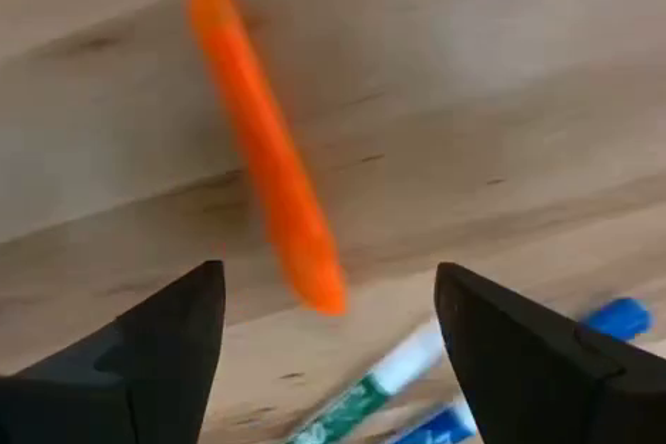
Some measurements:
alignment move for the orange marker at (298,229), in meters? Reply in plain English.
Shift 0.010 m to the left and 0.007 m up.

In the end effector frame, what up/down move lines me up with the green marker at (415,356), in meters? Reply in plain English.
Go 0.040 m down.

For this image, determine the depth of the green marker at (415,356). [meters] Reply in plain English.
0.147 m, roughly.

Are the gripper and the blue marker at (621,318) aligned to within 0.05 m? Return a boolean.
False

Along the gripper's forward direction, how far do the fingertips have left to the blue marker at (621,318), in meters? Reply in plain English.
0.016 m along the approach axis.

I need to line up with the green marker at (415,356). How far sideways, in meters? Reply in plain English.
0.028 m to the right, more or less.

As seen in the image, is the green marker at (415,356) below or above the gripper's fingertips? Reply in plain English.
The green marker at (415,356) appears below the gripper's fingertips in the image.

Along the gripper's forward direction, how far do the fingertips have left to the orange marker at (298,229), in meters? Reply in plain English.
The orange marker at (298,229): 0.018 m.

